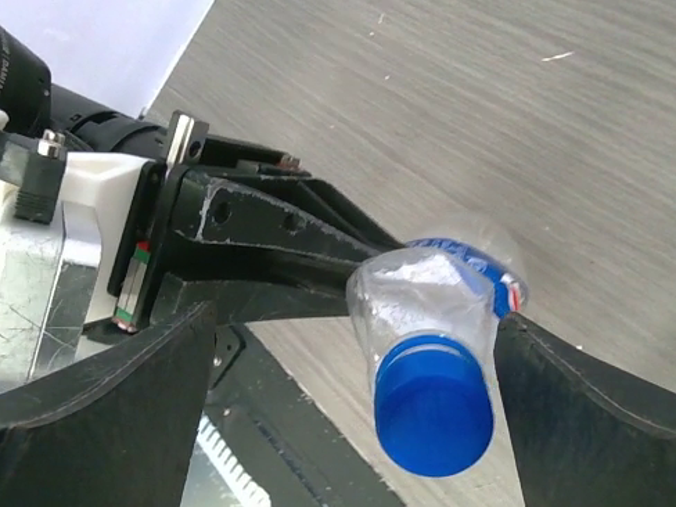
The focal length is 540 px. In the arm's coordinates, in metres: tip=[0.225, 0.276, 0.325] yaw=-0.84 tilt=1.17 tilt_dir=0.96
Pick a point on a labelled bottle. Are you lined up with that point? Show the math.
Labelled bottle: at (430, 302)
Where the gripper would land if lowered vertically: (404, 330)
Gap right in the image ≈ 0.009 m
Gap up in the image ≈ 0.009 m
Image right, in the arm's axes = (cos(yaw), sin(yaw)) = (cos(-0.84), sin(-0.84)) = (0.667, -0.745)
Image up, in the arm's axes = (-sin(yaw), cos(yaw)) = (0.745, 0.667)
Move = gap right × image right + gap up × image up = 0.009 × (0.667, -0.745) + 0.009 × (0.745, 0.667) = (0.013, -0.001) m
New position = tip + move = (0.225, 0.276) + (0.013, -0.001) = (0.238, 0.275) m
Distance to move = √(0.013² + (-0.001)²) = 0.013 m
Lined up (within 0.02 m)? 0.013 < 0.02, so yes
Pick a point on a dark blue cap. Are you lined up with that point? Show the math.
Dark blue cap: at (432, 406)
Where the gripper would land if lowered vertically: (404, 330)
Gap right in the image ≈ 0.026 m
Gap up in the image ≈ -0.022 m
Image right, in the arm's axes = (cos(yaw), sin(yaw)) = (cos(-0.84), sin(-0.84)) = (0.667, -0.745)
Image up, in the arm's axes = (-sin(yaw), cos(yaw)) = (0.745, 0.667)
Move = gap right × image right + gap up × image up = 0.026 × (0.667, -0.745) + (-0.022) × (0.745, 0.667) = (0.001, -0.034) m
New position = tip + move = (0.225, 0.276) + (0.001, -0.034) = (0.226, 0.242) m
Distance to move = √(0.001² + (-0.034)²) = 0.034 m
Lined up (within 0.02 m)? 0.034 ≥ 0.02, so no
